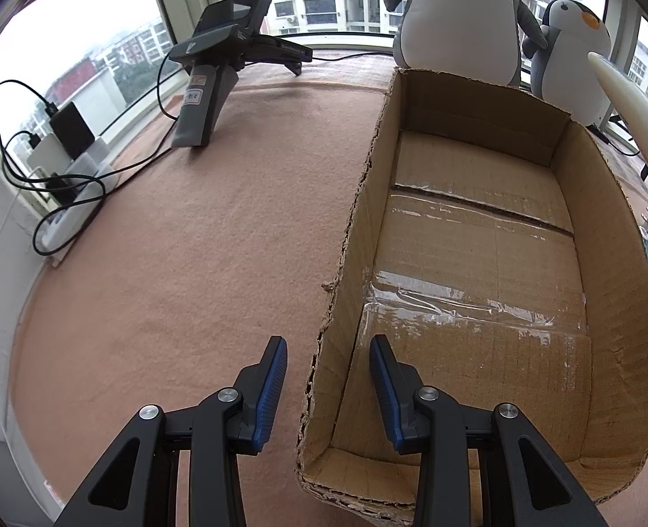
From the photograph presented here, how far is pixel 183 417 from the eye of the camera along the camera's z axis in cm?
6.4

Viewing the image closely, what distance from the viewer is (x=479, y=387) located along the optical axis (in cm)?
11.7

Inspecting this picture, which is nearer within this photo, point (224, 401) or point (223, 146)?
point (224, 401)

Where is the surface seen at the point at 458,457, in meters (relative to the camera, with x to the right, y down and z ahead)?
(0.033, 0.048, 0.048)

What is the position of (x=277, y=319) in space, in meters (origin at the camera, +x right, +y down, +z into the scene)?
(-0.029, 0.035, 0.164)

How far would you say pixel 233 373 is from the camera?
0.148m

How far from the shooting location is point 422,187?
0.194 m

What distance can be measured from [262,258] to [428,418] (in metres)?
0.154

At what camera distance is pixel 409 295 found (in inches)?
5.90

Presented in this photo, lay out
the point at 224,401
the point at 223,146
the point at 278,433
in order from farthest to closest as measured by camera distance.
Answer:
the point at 223,146 → the point at 278,433 → the point at 224,401

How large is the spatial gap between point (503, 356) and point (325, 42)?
1.820 feet

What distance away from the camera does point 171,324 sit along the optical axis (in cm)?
17.1

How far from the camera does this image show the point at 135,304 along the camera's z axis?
18.4 centimetres

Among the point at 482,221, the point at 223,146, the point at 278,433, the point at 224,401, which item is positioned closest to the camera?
the point at 224,401

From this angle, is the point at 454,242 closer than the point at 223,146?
Yes

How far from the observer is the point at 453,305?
144mm

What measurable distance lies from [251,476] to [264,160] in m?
0.261

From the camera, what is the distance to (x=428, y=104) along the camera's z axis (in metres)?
0.186

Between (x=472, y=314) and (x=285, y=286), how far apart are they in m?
0.120

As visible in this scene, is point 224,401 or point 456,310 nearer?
point 224,401

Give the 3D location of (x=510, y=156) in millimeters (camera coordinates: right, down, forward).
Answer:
(181, -107, 203)

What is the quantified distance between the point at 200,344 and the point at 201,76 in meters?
0.282

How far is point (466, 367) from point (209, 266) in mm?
186
